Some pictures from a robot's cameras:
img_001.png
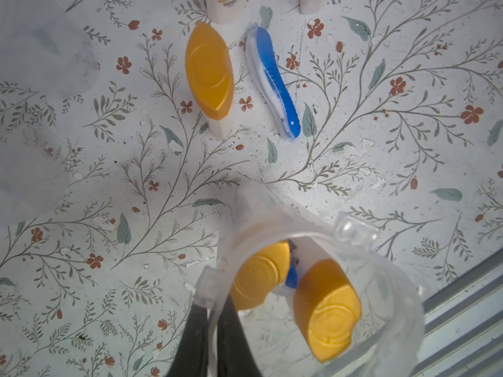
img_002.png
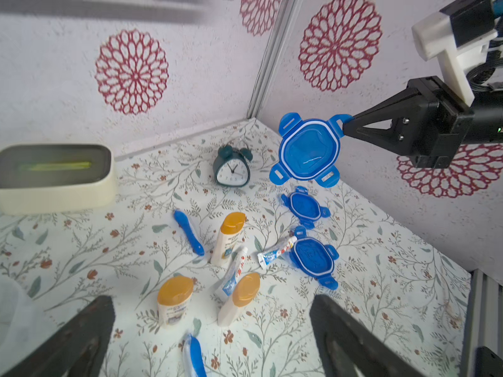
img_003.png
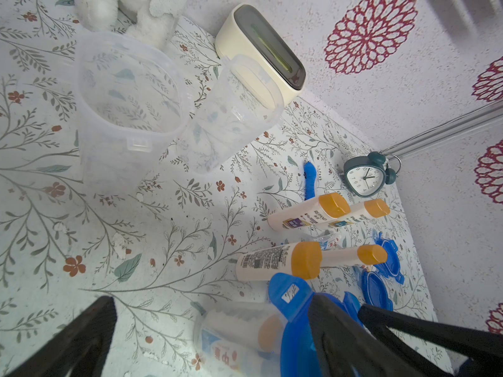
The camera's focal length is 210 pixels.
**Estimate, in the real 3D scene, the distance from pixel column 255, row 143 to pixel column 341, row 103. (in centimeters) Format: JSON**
{"value_cm": 40.9}

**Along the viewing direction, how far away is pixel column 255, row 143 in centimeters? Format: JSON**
{"value_cm": 40.6}

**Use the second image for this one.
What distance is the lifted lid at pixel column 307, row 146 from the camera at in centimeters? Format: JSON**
{"value_cm": 31.3}

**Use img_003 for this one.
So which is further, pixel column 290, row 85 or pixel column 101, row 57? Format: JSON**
{"value": "pixel column 290, row 85"}

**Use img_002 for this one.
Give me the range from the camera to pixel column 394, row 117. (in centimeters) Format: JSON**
{"value_cm": 28.2}

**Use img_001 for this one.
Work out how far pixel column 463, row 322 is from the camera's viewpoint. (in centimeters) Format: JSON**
{"value_cm": 25.9}

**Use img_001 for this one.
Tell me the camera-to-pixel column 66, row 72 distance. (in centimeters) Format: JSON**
{"value_cm": 19.9}

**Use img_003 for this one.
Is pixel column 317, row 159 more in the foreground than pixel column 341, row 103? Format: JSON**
{"value": true}

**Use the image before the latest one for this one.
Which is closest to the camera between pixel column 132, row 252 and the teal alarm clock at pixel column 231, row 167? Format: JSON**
{"value": "pixel column 132, row 252"}

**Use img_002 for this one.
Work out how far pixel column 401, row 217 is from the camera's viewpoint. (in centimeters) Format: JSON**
{"value_cm": 67.6}

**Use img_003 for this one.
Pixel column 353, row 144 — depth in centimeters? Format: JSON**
{"value_cm": 68.5}

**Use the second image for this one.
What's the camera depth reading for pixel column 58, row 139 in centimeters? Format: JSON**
{"value_cm": 36.9}

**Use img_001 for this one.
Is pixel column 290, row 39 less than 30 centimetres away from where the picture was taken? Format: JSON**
{"value": true}

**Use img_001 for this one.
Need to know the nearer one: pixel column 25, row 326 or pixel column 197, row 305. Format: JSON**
{"value": "pixel column 197, row 305"}

